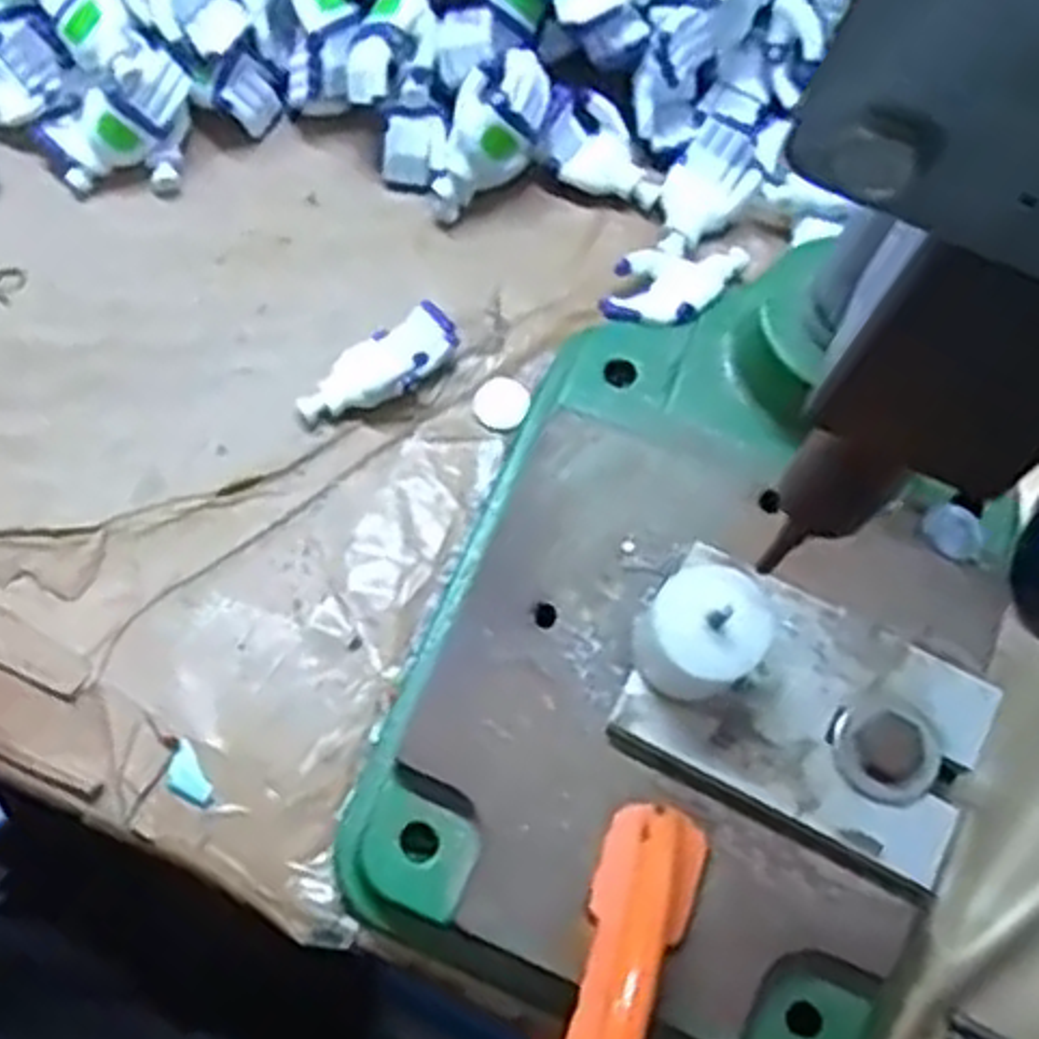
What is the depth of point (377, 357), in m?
0.415
